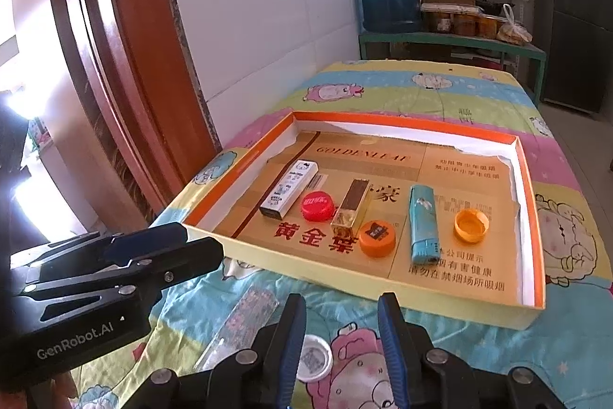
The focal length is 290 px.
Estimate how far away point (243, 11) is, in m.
0.368
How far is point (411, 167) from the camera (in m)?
0.305
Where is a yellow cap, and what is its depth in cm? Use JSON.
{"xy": [470, 224], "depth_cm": 23.2}
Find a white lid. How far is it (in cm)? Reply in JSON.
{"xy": [317, 359], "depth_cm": 17.6}
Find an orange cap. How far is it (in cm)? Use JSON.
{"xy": [376, 236], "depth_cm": 22.7}
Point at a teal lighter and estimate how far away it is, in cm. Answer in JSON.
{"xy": [423, 226], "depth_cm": 22.7}
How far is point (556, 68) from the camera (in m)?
1.427
